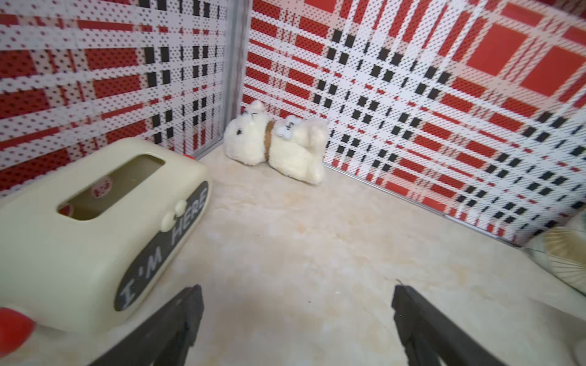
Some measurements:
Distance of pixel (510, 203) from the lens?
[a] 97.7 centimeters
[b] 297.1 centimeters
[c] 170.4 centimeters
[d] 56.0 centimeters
[d]
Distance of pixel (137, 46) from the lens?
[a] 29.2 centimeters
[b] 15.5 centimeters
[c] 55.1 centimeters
[a]
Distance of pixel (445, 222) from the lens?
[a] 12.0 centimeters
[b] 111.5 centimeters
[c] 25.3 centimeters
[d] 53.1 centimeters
[d]
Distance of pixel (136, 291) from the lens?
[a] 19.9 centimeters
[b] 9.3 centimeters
[a]
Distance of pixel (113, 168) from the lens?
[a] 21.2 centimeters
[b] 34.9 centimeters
[a]
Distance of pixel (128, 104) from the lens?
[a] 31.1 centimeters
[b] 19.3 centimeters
[a]
